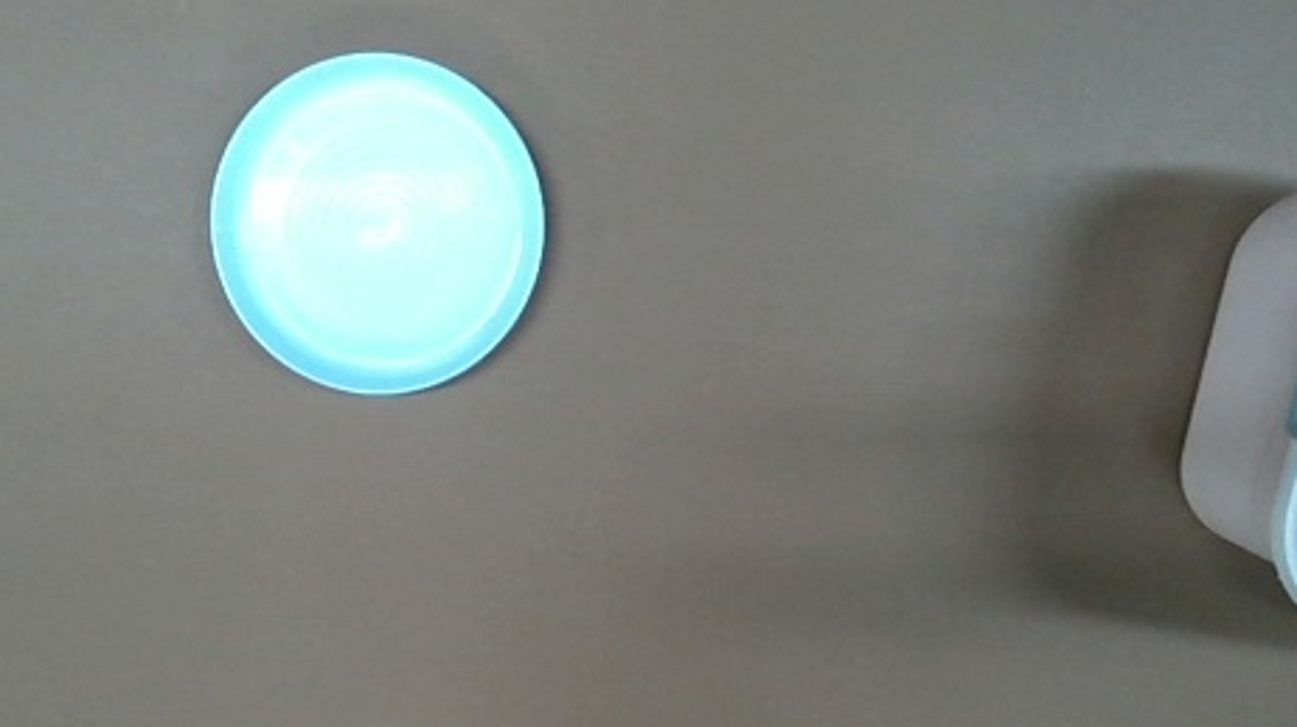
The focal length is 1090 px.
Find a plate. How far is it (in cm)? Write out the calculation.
Pixel: (374, 206)
Edges: (377, 54), (377, 394)
Size in pixels = 394 - 54 = 340 px
Physical size ≈ 18.5 cm
Distance from the camera = focal length · physical size / size in pixels = 1090 · 18.5 / 340 = 59.3 cm
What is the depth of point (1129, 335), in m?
0.611
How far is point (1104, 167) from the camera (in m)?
0.596
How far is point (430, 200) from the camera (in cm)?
60.5
